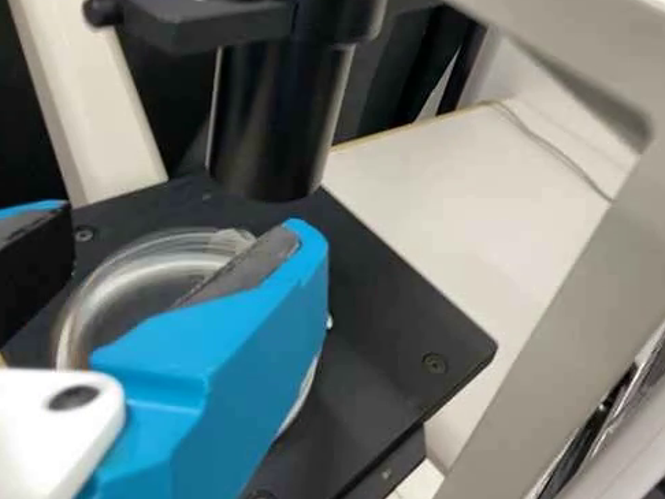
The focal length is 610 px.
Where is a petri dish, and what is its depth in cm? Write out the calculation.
Pixel: (136, 274)
Opposite edges: (52, 346), (212, 228)
Size in the image = sqrt((212 - 52)**2 + (346 - 228)**2) = 199 px
Actual size ~ 8.7 cm
Distance from the camera = focal length * actual size / size in the image = 610 * 8.7 / 199 = 26.7 cm
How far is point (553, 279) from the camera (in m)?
0.692
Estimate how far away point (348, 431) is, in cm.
25.6
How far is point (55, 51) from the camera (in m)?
0.318
